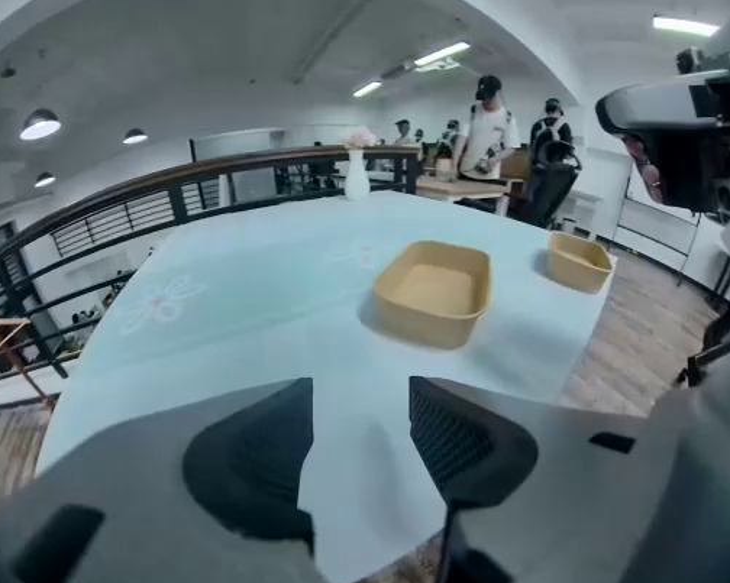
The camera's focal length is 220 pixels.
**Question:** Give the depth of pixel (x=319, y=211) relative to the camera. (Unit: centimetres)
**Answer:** 68.0

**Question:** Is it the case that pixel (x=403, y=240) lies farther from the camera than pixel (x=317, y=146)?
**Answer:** No

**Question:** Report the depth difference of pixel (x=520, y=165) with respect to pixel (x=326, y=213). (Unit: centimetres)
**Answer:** 257.6

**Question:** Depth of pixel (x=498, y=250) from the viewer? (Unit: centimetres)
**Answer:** 39.0

